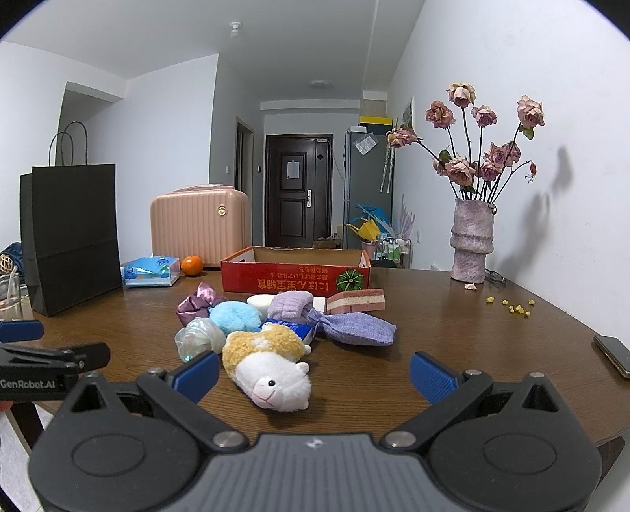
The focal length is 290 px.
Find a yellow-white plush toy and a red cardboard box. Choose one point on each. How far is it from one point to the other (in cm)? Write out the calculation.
Yellow-white plush toy: at (261, 361), depth ~ 28.0 cm
Red cardboard box: at (325, 272), depth ~ 60.7 cm
Offset in the image plane ~ 12.4 cm
Depth offset = 60.7 - 28.0 = 32.7 cm
Distance = sqrt(offset in the image plane**2 + depth offset**2) = sqrt(12.4**2 + 32.7**2) = 35.0 cm
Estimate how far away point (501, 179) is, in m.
0.838
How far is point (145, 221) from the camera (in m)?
2.982
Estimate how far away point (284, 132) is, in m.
4.600
